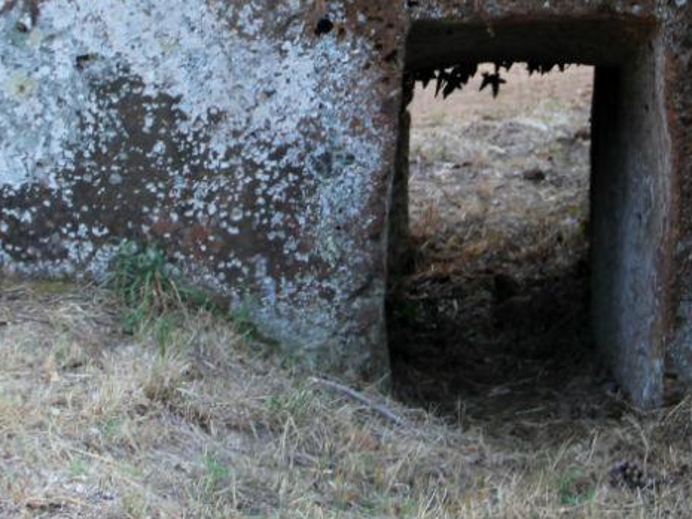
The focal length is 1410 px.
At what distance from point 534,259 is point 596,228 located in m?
0.56

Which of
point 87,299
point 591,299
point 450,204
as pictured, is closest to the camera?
point 87,299

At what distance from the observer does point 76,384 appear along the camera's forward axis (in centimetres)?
332

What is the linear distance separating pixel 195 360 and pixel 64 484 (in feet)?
2.36

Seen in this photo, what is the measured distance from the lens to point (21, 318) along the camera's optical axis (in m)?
3.63

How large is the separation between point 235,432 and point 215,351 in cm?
38

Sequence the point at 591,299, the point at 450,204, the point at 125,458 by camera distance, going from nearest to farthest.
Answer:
the point at 125,458, the point at 591,299, the point at 450,204

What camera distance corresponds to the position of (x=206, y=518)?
9.36 ft

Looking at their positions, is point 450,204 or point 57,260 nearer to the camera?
point 57,260

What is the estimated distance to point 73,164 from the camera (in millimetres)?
3763

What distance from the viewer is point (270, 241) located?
12.6ft

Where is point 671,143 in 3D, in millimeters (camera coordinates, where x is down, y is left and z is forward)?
(-311, -870, 3745)

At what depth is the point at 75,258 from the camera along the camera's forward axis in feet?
12.5

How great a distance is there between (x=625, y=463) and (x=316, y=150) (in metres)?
1.14

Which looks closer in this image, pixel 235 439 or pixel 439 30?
pixel 235 439

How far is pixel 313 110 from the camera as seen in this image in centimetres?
377

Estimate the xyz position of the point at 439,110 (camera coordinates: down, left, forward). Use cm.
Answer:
(-84, -53, 789)

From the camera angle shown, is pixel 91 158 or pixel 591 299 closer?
pixel 91 158

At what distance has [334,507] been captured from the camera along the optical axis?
3.03 meters

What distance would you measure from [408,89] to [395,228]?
2.17 ft

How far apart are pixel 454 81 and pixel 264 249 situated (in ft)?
4.46

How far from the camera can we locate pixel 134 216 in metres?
3.81

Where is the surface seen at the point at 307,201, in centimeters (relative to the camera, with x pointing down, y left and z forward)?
(-16, 11, 384)
